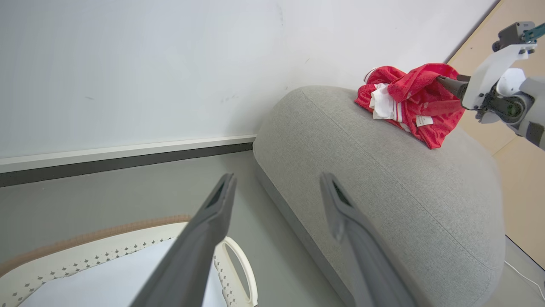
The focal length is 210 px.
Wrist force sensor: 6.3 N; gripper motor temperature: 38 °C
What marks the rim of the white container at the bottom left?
Its rim is dotted with a row of small holes.
Depth reading at the spot at (292, 198), in centimetres? Format: JSON
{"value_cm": 50.5}
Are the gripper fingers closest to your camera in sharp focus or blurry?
Slightly blurry
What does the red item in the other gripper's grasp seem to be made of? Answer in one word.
Fabric
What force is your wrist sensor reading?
6.3 N
How do the basket seen at (106, 251) and the grey seat seen at (383, 178) compare, which is closer to the camera? Format: JSON
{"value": "basket"}
